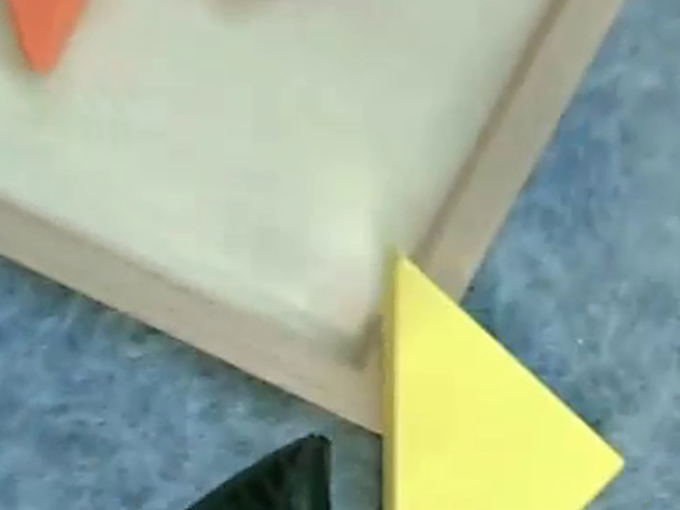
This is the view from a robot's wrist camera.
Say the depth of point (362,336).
15.7 cm
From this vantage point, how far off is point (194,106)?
15.1 cm
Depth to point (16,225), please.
14.7 cm
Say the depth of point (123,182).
15.2 cm
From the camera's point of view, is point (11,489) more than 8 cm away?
yep
